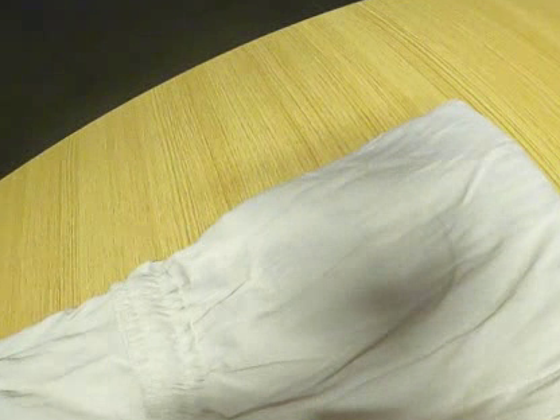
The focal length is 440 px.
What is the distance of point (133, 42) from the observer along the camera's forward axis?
37.4 centimetres

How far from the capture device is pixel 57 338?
311 mm

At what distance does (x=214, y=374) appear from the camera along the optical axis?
0.231 m

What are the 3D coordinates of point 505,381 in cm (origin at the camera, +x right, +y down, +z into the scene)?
(11.8, 8.7, 17.8)

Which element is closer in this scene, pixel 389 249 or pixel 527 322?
pixel 527 322

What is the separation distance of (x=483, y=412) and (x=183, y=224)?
0.279 m

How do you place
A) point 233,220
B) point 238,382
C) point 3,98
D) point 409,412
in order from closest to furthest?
point 409,412 < point 238,382 < point 233,220 < point 3,98

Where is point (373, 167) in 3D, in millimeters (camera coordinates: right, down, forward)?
(61, -31, 272)

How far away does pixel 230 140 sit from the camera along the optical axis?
1.287ft

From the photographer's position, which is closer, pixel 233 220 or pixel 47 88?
pixel 233 220

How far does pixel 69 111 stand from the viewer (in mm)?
422

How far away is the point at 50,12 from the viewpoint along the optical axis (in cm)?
29.8

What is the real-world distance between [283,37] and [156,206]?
0.257 metres

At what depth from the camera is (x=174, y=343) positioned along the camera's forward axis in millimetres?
240

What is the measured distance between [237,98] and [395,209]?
0.778 ft

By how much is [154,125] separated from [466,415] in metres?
0.409

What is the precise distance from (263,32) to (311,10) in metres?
0.061

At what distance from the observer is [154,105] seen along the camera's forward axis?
461mm

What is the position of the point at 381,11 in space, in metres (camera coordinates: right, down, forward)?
(0.124, -0.248, 0.424)

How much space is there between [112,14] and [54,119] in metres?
0.165

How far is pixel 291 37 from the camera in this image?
0.445 m

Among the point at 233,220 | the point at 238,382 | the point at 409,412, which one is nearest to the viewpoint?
the point at 409,412

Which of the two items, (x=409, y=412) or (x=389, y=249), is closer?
(x=409, y=412)
